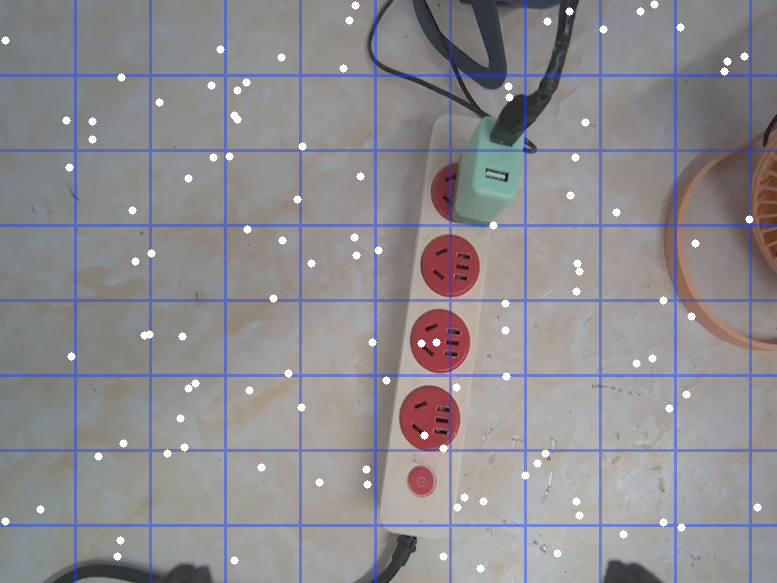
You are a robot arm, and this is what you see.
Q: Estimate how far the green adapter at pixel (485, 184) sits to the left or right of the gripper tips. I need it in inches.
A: 1.8 inches to the right.
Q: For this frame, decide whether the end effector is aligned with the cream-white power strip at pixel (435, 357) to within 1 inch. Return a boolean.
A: False
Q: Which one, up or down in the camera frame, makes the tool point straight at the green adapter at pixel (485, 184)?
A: Up.
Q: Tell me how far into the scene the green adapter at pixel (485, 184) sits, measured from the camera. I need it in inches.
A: Approximately 8.5 inches.
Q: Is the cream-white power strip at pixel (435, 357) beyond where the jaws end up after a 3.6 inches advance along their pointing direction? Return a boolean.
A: True
